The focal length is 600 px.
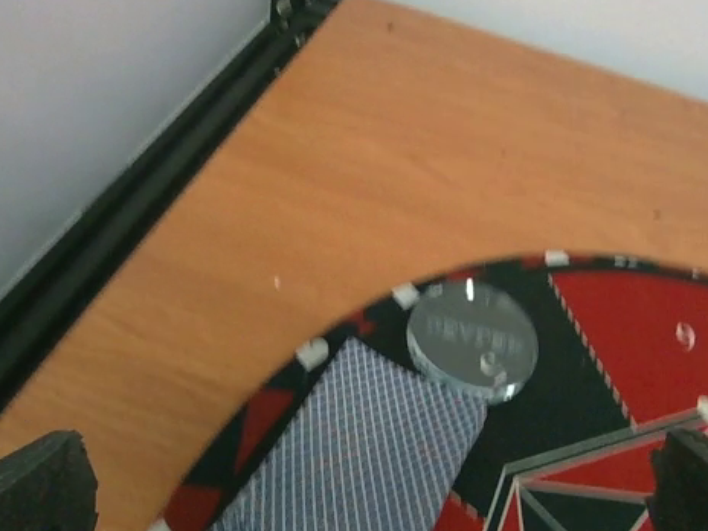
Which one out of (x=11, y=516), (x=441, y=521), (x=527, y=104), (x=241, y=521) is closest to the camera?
(x=11, y=516)

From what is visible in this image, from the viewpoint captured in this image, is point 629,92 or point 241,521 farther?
point 629,92

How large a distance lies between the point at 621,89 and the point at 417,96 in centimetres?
18.5

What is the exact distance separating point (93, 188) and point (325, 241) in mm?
161

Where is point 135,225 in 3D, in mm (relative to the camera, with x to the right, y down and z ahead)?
(-117, -22, 319)

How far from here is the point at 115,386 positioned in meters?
0.240

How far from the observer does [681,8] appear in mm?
459

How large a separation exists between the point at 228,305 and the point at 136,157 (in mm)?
178

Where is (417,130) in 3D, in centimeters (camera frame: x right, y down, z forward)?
(4.2, -8.9, 39.1)

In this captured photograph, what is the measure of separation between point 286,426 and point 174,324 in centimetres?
6.9

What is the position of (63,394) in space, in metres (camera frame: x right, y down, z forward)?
(-0.113, 0.050, 0.234)

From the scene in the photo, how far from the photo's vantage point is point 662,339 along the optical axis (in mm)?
302

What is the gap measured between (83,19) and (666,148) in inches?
15.33

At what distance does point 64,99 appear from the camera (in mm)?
313

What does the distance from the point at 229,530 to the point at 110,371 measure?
0.290 feet

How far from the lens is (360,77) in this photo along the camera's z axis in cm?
42.3

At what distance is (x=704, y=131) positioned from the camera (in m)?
0.454

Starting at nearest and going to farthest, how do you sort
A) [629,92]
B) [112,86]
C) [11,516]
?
1. [11,516]
2. [112,86]
3. [629,92]

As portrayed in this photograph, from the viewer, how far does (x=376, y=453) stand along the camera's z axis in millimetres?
220

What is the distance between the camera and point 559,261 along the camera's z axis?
327 millimetres

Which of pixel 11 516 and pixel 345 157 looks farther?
pixel 345 157

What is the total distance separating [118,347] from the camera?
0.825 ft
